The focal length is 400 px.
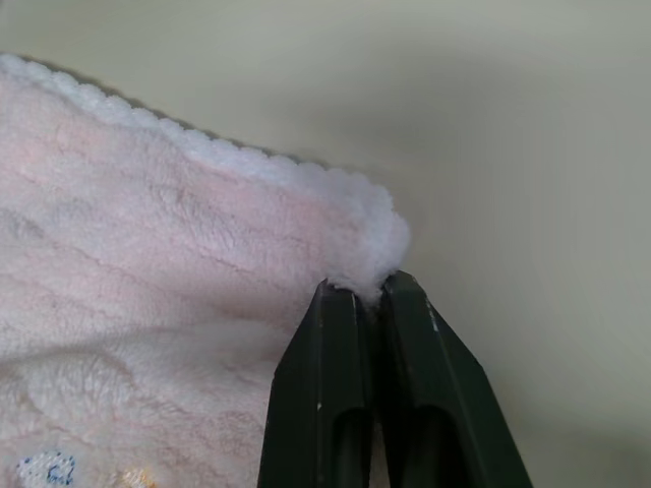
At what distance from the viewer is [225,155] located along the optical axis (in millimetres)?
100

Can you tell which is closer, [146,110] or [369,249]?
[369,249]

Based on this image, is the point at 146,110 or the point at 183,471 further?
the point at 146,110

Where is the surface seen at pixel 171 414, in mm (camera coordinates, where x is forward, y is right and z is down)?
(85, -32, 36)

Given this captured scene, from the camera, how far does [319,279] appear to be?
0.089 meters

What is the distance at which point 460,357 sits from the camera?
65 mm

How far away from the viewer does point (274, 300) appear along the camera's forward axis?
92 millimetres

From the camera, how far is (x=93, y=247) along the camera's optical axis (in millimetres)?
100

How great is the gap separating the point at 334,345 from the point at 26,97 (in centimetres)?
10.9

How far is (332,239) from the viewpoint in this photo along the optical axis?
9.0 centimetres

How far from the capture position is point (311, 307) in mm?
74

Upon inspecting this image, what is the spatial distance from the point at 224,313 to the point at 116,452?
3.7 cm

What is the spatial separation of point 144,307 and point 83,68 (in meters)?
0.083

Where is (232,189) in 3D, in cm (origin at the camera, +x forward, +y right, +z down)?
(9.7, -2.2, -1.3)

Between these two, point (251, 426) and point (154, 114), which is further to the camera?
point (154, 114)

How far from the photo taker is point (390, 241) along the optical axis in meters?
0.089

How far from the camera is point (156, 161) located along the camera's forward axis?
0.101 m

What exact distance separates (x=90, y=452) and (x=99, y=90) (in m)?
0.095

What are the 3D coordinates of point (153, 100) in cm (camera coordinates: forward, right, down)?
(11.5, -4.9, -4.2)

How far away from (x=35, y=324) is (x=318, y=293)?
7.2 cm

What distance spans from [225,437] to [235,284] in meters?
0.033
